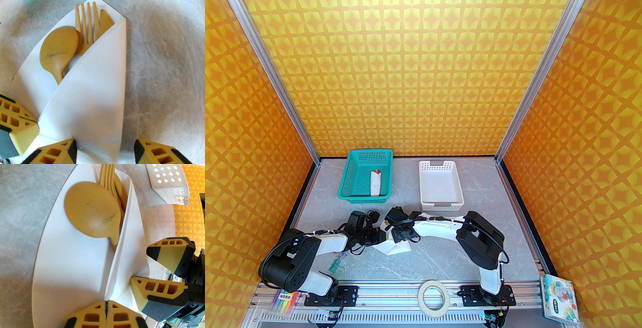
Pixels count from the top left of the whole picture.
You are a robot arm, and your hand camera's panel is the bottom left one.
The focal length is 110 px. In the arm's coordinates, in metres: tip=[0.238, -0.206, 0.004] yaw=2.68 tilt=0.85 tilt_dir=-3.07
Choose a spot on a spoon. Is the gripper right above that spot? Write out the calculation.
Spoon: pixel (93, 210)
Going straight down, the gripper lands at: (97, 298)
Offset right in the picture ≈ -0.018 m
Offset up in the picture ≈ 0.072 m
Picture right, in the arm's axes = (cos(yaw), sin(yaw)) = (cos(2.68), sin(2.68)) = (-0.895, 0.445)
Picture up, in the arm's axes = (-sin(yaw), cos(yaw)) = (-0.445, -0.895)
Move = offset right × picture right + offset up × picture up = -0.018 × (-0.895, 0.445) + 0.072 × (-0.445, -0.895) = (-0.016, -0.072) m
Goal = tip + move = (0.238, -0.206) + (-0.016, -0.072) = (0.222, -0.278) m
Distance to move = √((-0.016)² + (-0.072)²) = 0.074 m
Lined up (within 0.02 m)? 0.074 ≥ 0.02, so no
